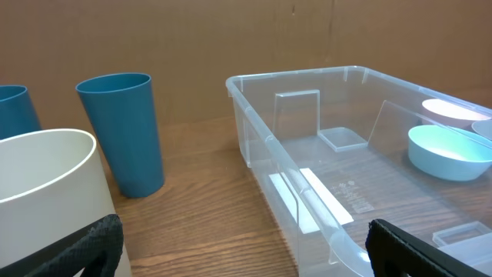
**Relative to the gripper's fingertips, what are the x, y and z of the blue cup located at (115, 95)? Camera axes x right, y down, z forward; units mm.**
(-153, -85, 195)

